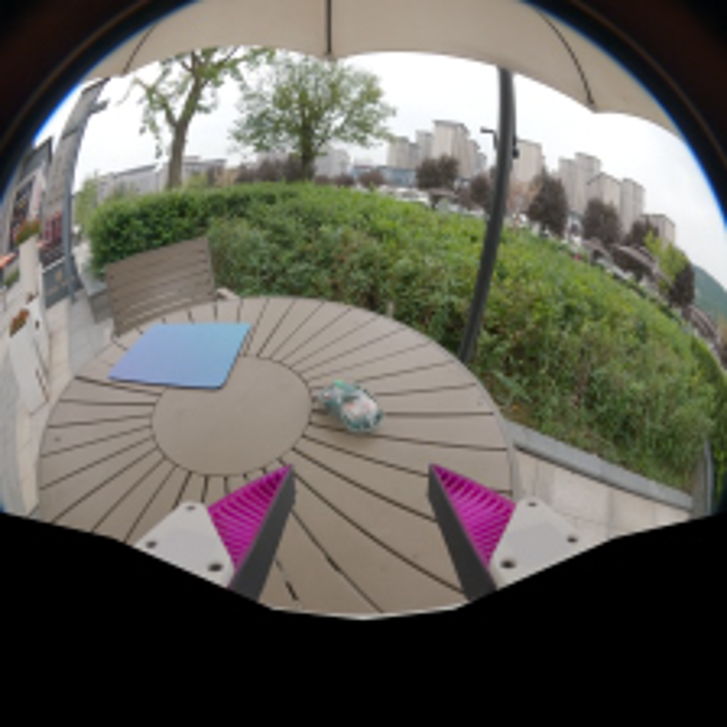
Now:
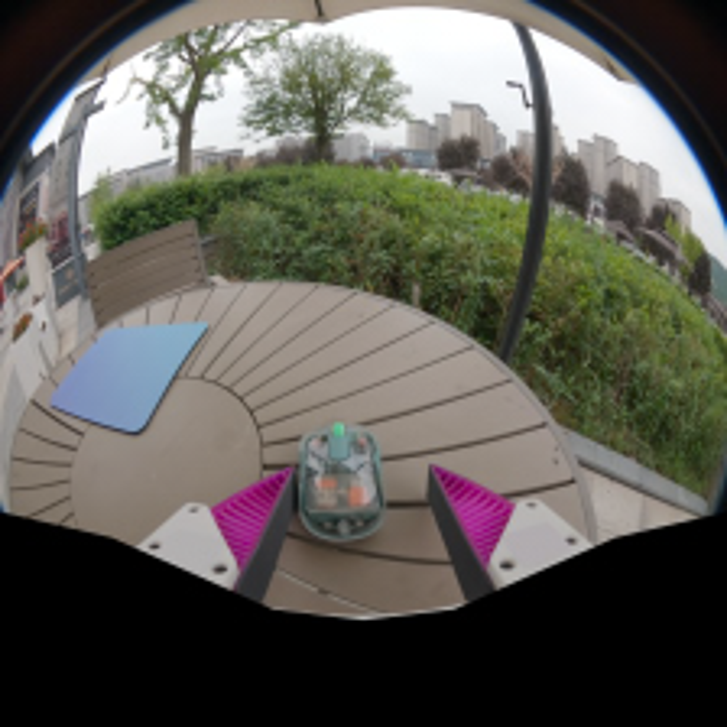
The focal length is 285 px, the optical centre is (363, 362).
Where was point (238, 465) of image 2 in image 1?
[298, 400]
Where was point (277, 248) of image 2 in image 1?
[264, 265]
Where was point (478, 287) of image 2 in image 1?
[445, 305]
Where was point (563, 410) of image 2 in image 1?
[523, 412]
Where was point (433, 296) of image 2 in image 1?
[405, 313]
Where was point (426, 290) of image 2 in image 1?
[400, 307]
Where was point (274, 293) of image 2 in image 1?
[293, 305]
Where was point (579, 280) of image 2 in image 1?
[537, 298]
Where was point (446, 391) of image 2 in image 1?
[413, 365]
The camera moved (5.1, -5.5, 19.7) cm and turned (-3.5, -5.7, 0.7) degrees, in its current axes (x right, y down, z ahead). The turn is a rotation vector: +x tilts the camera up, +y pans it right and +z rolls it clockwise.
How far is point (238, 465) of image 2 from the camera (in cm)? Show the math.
Same point in image 1: (298, 400)
Lens distortion: too large to triangulate
Estimated depth ≈ 20.9 cm
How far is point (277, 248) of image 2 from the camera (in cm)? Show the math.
Same point in image 1: (264, 265)
Lens distortion: too large to triangulate
Estimated depth ≈ 214.5 cm
